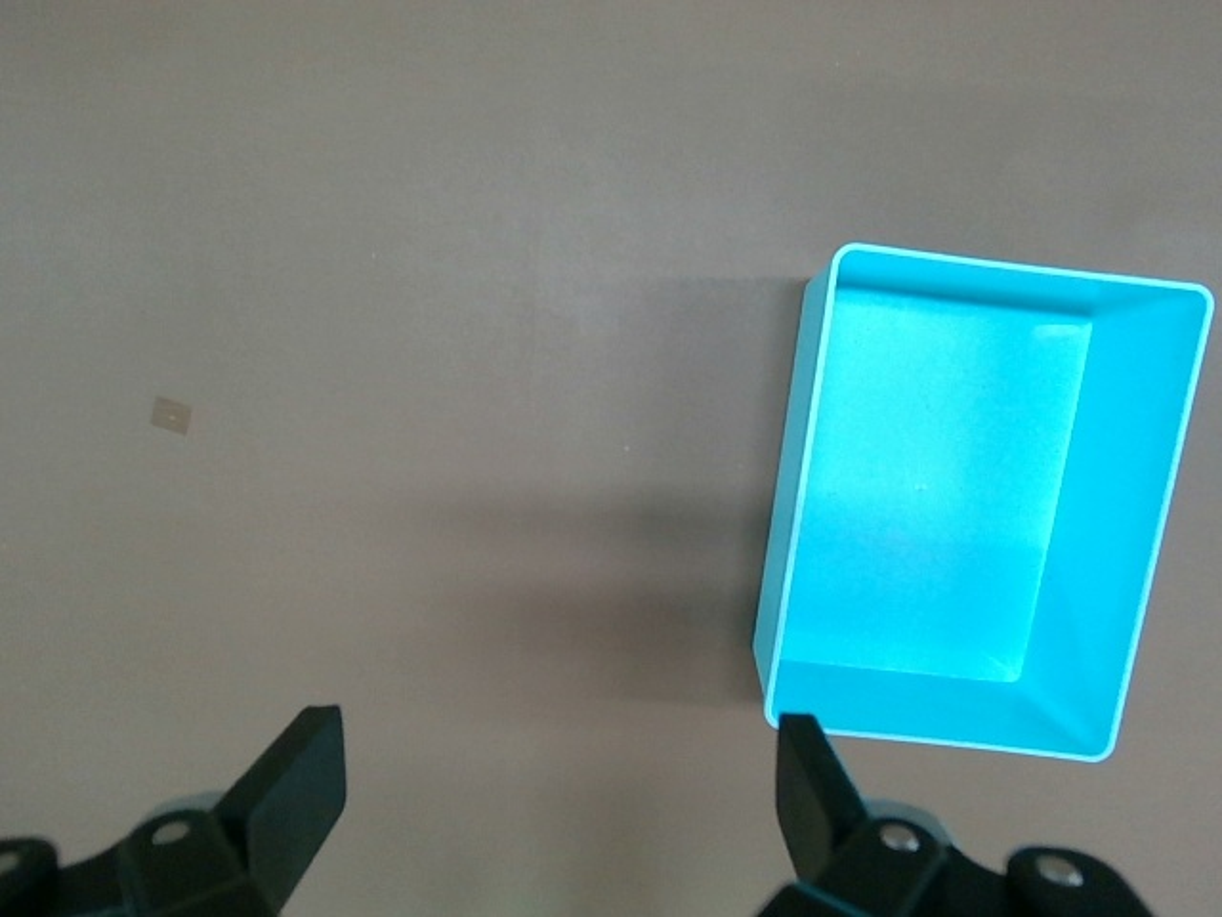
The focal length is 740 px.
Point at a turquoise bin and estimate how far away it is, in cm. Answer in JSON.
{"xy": [986, 421], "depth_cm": 55.4}
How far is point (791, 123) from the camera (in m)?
0.526
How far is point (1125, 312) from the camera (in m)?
0.507
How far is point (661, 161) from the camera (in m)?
0.530
